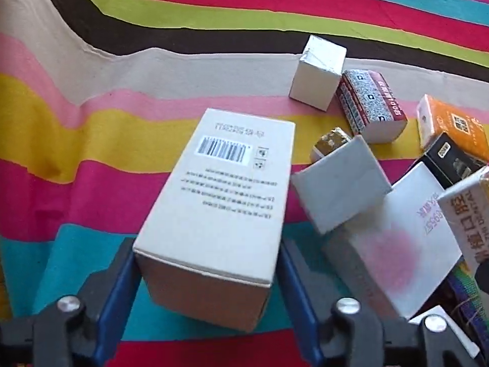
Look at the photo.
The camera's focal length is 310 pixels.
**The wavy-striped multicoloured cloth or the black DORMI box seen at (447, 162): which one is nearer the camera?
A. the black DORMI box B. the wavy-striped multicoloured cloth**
A

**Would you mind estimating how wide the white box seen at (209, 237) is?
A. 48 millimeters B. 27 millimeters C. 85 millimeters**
A

